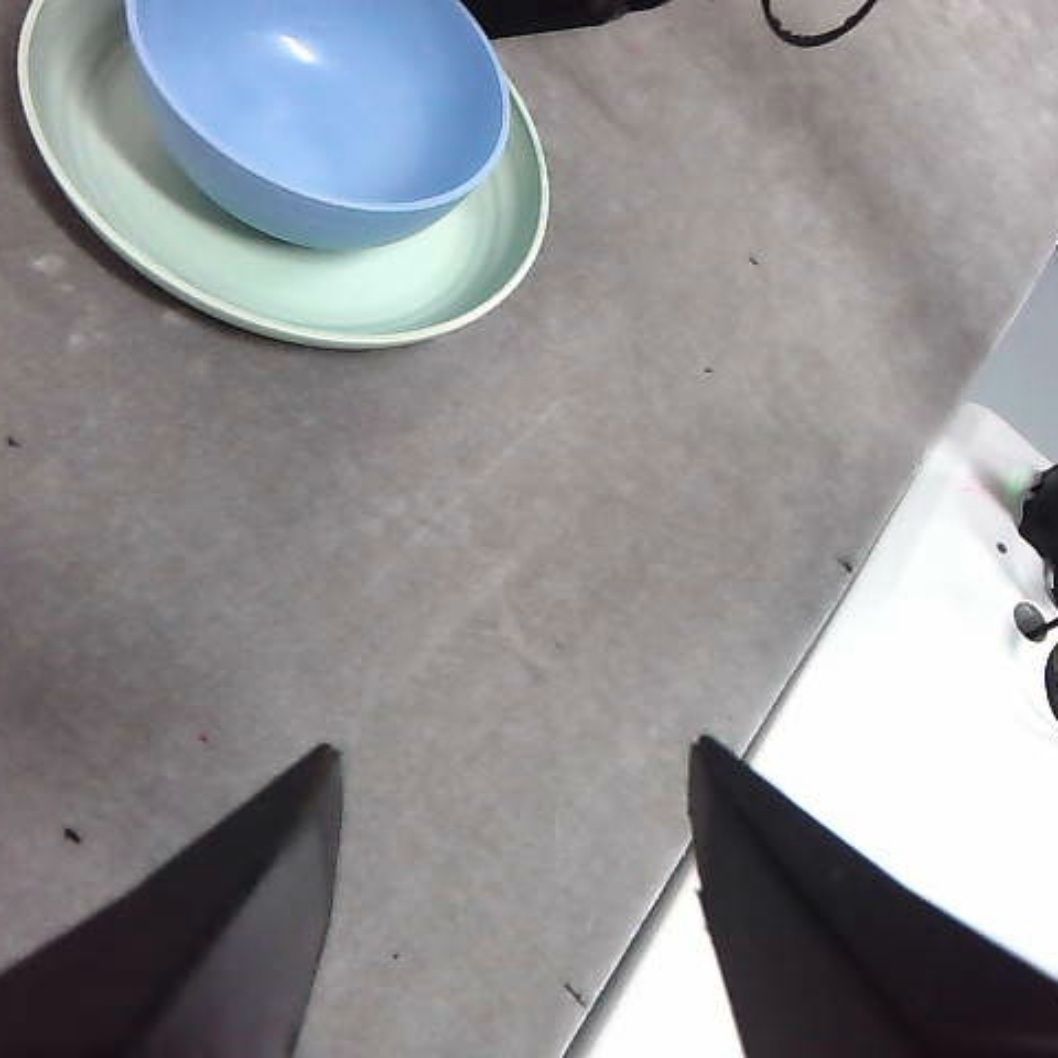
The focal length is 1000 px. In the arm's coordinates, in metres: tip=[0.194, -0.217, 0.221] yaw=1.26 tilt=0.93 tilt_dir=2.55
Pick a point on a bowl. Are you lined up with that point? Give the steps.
Bowl: at (320, 113)
Where the gripper would land if lowered straight down: (278, 961)
Error right in the picture ≈ -0.024 m (measured in the arm's xy plane; from this camera angle, the point appears right of the landing spot)
Error up in the picture ≈ 0.322 m
Picture right, in the arm's axes = (cos(yaw), sin(yaw)) = (cos(1.26), sin(1.26)) = (0.306, 0.952)
Picture up, in the arm's axes = (-sin(yaw), cos(yaw)) = (-0.952, 0.306)
Move = error right · picture right + error up · picture up = -0.024 · (0.306, 0.952) + 0.322 · (-0.952, 0.306) = (-0.314, 0.076) m
Goal = tip + move = (0.194, -0.217) + (-0.314, 0.076) = (-0.120, -0.141) m
Length of the move = √((-0.314)² + 0.076²) = 0.323 m
Lined up (within 0.02 m)? 0.323 ≥ 0.02, so no
